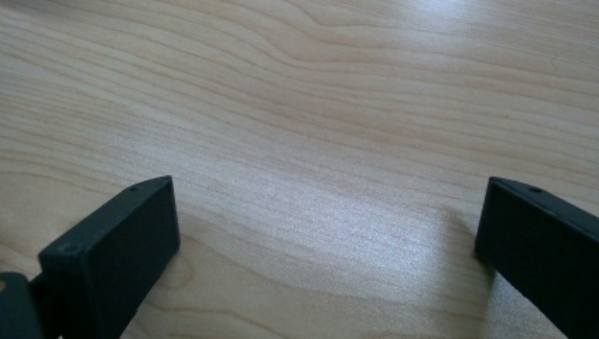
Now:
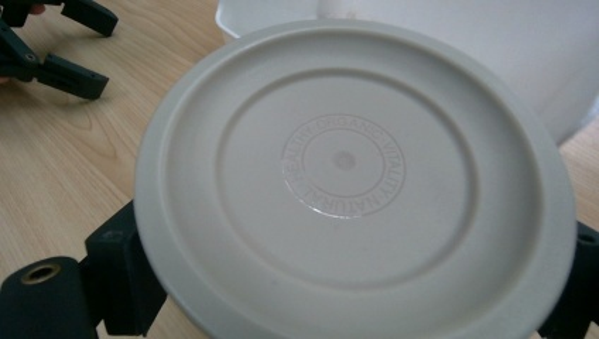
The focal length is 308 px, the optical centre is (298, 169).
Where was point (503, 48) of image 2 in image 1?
out of view
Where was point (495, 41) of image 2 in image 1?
out of view
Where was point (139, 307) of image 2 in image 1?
on the gripper
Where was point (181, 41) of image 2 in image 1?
out of view
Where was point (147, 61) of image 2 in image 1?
out of view
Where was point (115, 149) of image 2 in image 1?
out of view
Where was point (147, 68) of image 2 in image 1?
out of view
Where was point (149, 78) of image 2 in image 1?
out of view
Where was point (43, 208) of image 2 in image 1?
out of view
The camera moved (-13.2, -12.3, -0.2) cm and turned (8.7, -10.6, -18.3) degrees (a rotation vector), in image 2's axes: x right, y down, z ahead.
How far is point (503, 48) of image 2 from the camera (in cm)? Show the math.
Same point in image 1: out of view, so can't triangulate
Estimated depth: about 22.0 cm
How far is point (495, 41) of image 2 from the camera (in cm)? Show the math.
Same point in image 1: out of view, so can't triangulate
Estimated depth: about 22.1 cm
